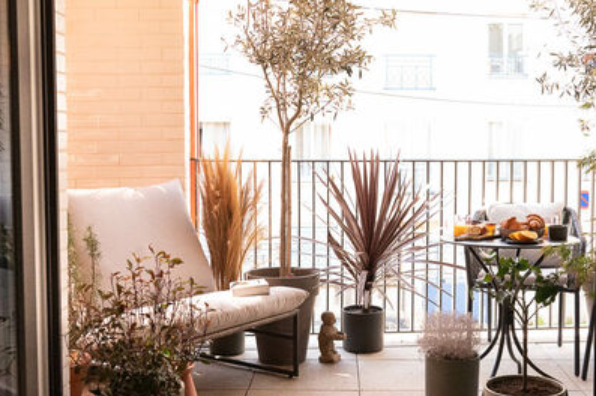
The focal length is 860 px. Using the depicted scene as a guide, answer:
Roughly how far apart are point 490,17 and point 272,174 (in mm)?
3695

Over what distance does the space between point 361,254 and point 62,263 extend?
2.39 m

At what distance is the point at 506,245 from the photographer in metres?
4.08

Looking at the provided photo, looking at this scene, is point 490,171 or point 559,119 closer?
point 490,171

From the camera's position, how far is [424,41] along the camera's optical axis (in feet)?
29.6

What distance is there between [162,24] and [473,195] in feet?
8.73

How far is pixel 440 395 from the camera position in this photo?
3.94 m

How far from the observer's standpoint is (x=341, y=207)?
510cm

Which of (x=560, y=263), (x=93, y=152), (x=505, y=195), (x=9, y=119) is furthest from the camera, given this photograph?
(x=505, y=195)

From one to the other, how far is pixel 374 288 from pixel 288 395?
1113 mm

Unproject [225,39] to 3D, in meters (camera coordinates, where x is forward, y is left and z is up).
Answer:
(5.16, 0.43, 0.94)

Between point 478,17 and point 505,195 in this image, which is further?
point 478,17

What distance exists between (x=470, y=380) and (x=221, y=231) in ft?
6.09

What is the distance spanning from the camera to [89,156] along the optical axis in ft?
18.6

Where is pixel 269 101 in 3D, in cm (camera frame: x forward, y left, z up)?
(512, 17, 57)

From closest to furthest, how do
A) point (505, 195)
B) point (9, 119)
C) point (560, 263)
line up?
1. point (9, 119)
2. point (560, 263)
3. point (505, 195)

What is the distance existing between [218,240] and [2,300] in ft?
8.14

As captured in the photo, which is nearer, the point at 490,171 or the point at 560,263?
the point at 560,263

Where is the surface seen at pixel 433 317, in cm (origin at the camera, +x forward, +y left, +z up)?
(391, -62, -54)

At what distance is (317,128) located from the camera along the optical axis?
946cm

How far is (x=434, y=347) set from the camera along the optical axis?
394 cm

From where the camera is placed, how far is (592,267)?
3.70m

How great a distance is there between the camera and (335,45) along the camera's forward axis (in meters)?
4.87
